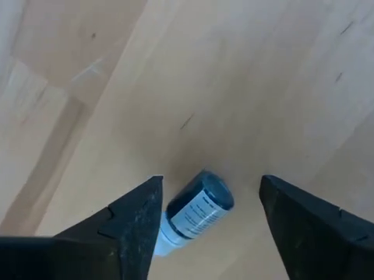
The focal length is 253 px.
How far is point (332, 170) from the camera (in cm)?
9.4
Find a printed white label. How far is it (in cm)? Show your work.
Position in the image: (195, 210)
Edges: (187, 203), (208, 227)
Size in pixels = sqrt((208 - 187)^2 + (227 - 203)^2) = 32 px
True size: about 1.3 cm
Distance = focal length * true size / size in pixels = 253 * 1.3 / 32 = 10.3 cm
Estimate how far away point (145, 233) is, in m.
0.08
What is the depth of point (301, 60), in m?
0.09
